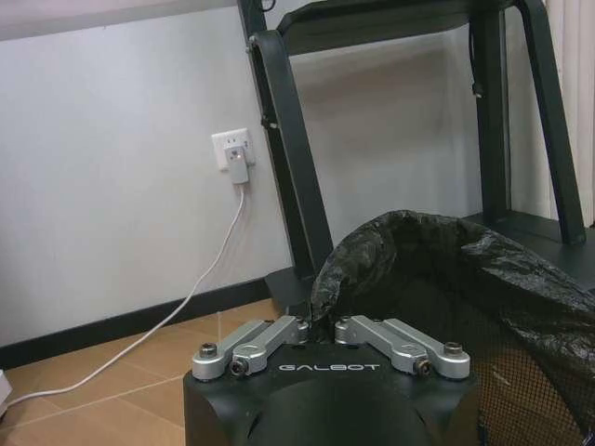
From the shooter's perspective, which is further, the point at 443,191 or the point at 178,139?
the point at 443,191

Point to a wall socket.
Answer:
(233, 148)

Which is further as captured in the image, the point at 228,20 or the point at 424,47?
the point at 424,47

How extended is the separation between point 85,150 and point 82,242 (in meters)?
0.211

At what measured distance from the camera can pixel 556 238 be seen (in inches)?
30.37

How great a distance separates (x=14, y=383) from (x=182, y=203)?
0.533m

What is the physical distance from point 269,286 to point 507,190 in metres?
0.640

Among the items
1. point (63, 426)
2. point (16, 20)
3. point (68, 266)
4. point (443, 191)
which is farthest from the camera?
point (443, 191)

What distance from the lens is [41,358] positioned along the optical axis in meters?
0.868

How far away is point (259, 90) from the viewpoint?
2.346 feet

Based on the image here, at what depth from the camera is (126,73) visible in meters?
0.775

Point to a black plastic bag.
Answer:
(446, 270)

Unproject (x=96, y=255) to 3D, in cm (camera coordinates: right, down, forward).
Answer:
(-47.4, 6.4, 85.2)

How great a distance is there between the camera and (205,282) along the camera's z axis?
922mm

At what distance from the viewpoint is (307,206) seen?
61.6 cm

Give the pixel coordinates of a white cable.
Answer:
[173,315]

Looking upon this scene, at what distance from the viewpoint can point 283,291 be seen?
2.574 ft

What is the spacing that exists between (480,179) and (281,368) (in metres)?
1.023

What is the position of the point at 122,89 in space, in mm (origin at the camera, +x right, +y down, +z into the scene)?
(-379, -299, 780)

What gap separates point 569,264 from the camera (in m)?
0.663
